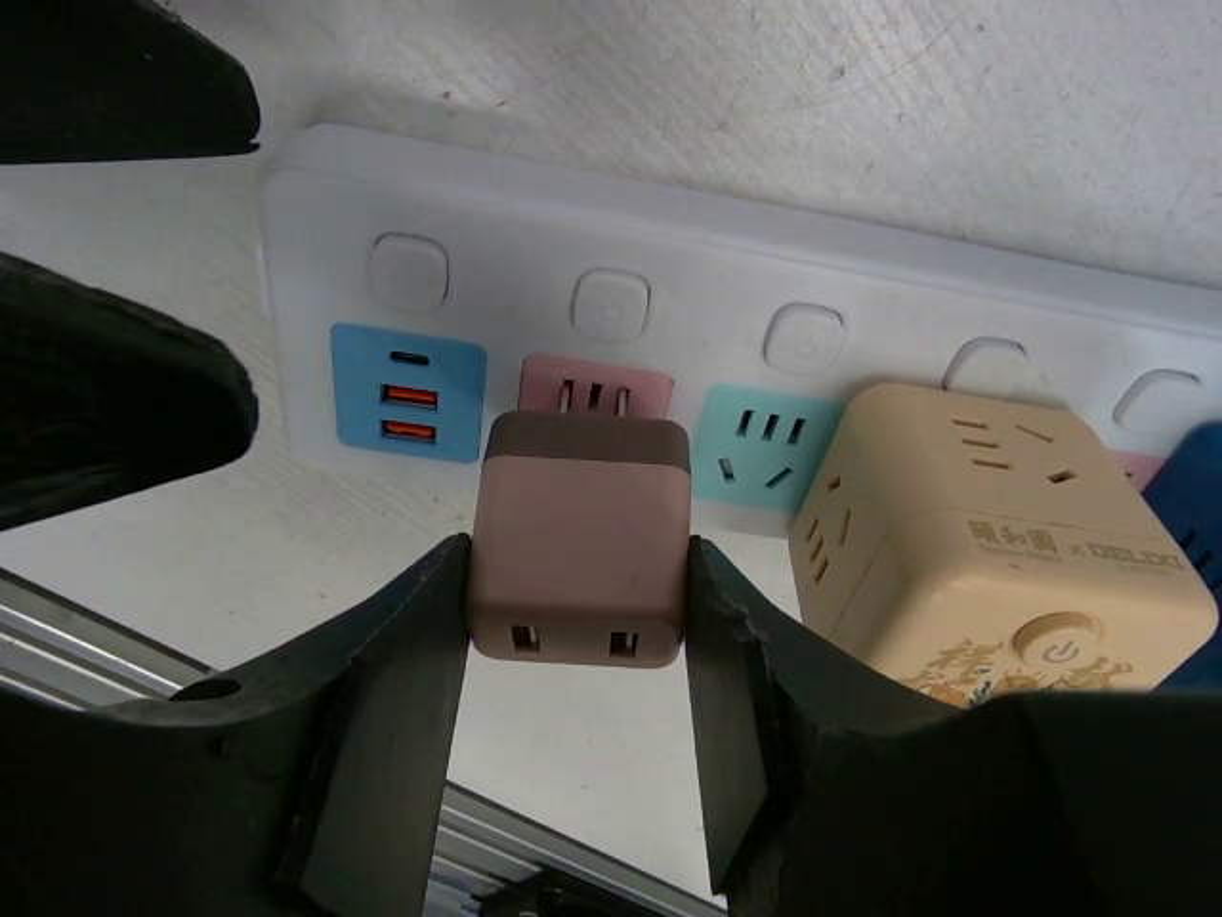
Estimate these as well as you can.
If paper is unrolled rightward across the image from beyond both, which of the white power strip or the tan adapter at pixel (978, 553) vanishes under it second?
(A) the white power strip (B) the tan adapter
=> B
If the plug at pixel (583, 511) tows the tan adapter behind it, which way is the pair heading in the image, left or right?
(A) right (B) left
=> B
